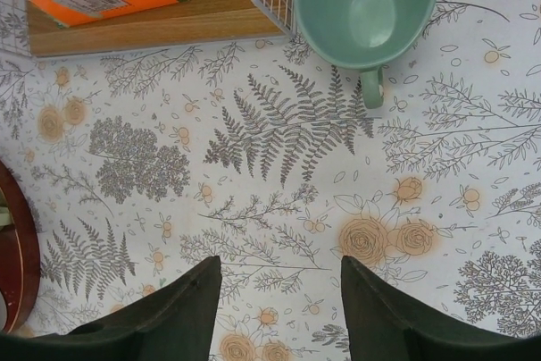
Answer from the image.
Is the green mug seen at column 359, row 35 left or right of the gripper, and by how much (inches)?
right 2.3 inches

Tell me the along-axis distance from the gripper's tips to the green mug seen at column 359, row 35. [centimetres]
19.8 centimetres

